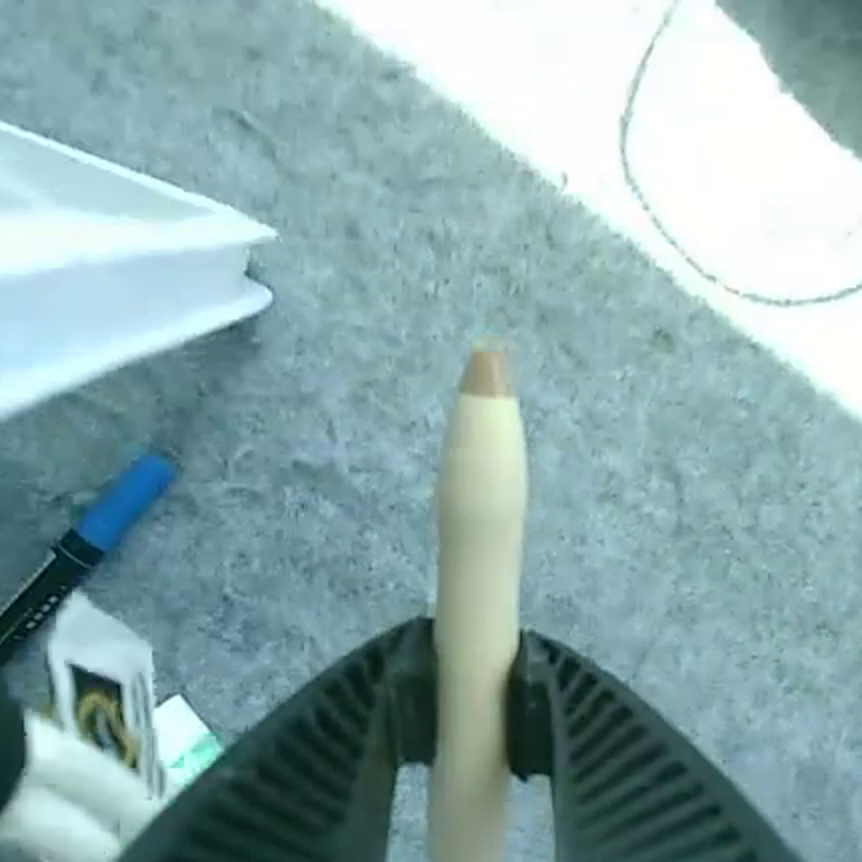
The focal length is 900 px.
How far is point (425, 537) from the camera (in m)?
0.240
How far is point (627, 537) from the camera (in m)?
0.250
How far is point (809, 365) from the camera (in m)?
0.265
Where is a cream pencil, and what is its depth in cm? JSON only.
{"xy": [479, 483], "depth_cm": 10.7}
